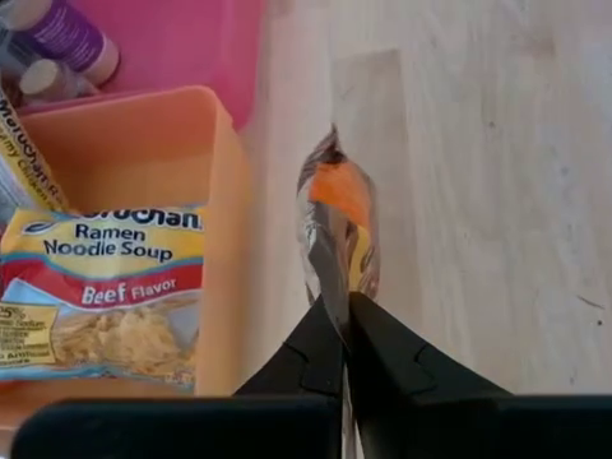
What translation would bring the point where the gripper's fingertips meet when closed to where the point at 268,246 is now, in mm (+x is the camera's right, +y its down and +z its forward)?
(-33, -9, 157)

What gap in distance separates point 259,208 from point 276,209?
1.2 cm

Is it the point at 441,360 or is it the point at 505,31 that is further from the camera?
the point at 505,31

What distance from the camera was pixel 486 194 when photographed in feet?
0.796

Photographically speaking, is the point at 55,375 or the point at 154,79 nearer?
the point at 55,375

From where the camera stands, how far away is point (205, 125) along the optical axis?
25.9cm

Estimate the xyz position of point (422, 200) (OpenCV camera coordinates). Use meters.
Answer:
(0.070, -0.017, 0.251)

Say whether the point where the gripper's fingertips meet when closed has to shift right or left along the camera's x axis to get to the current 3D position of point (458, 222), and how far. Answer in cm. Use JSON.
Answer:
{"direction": "right", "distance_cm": 8.1}

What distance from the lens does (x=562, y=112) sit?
24.6 centimetres

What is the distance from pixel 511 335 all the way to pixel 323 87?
0.651ft

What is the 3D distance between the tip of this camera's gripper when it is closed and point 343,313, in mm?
19

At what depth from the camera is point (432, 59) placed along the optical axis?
0.277 meters

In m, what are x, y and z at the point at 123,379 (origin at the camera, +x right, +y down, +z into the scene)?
(-0.104, 0.085, 0.229)

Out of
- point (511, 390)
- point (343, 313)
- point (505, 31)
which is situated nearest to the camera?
point (343, 313)

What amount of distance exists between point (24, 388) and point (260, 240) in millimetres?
156

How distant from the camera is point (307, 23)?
0.312 metres

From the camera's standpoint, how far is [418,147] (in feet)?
0.859

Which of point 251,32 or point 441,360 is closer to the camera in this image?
point 441,360

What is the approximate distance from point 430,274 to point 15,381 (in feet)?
0.779

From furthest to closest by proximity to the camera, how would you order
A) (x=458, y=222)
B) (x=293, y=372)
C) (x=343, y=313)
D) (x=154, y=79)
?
(x=154, y=79) → (x=458, y=222) → (x=343, y=313) → (x=293, y=372)

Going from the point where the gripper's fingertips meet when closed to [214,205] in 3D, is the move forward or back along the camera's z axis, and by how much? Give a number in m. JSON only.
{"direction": "forward", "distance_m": 0.105}

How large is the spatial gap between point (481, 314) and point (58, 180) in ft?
0.968

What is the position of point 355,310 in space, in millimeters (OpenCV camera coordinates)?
(11, 18, 92)

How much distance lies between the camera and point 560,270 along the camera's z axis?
221 millimetres

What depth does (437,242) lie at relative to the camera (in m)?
0.241

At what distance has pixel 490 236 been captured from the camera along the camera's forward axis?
0.772 feet
